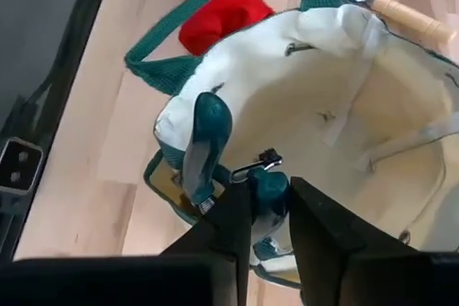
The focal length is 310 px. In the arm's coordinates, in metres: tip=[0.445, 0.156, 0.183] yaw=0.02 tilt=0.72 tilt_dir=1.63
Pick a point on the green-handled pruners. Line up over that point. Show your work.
Green-handled pruners: at (205, 145)
Going straight down, the gripper lands at: (273, 188)
Gap right in the picture ≈ -0.025 m
Gap up in the picture ≈ 0.014 m
Picture right, in the arm's axes = (cos(yaw), sin(yaw)) = (cos(0.02), sin(0.02)) = (1.000, 0.020)
Picture up, in the arm's axes = (-sin(yaw), cos(yaw)) = (-0.020, 1.000)
Move = gap right · picture right + gap up · picture up = -0.025 · (1.000, 0.020) + 0.014 · (-0.020, 1.000) = (-0.025, 0.013) m
New position = tip + move = (0.445, 0.156) + (-0.025, 0.013) = (0.420, 0.169) m
Length of the move = √((-0.025)² + 0.013²) = 0.028 m
Already lined up (within 0.02 m)? 0.028 ≥ 0.02, so no
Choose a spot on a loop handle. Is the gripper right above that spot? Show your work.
Loop handle: at (173, 60)
Going straight down, the gripper lands at: (273, 188)
Gap right in the picture ≈ -0.052 m
Gap up in the picture ≈ 0.079 m
Picture right, in the arm's axes = (cos(yaw), sin(yaw)) = (cos(0.02), sin(0.02)) = (1.000, 0.020)
Picture up, in the arm's axes = (-sin(yaw), cos(yaw)) = (-0.020, 1.000)
Move = gap right · picture right + gap up · picture up = -0.052 · (1.000, 0.020) + 0.079 · (-0.020, 1.000) = (-0.054, 0.078) m
New position = tip + move = (0.445, 0.156) + (-0.054, 0.078) = (0.391, 0.234) m
Length of the move = √((-0.054)² + 0.078²) = 0.095 m
Lined up (within 0.02 m)? 0.095 ≥ 0.02, so no
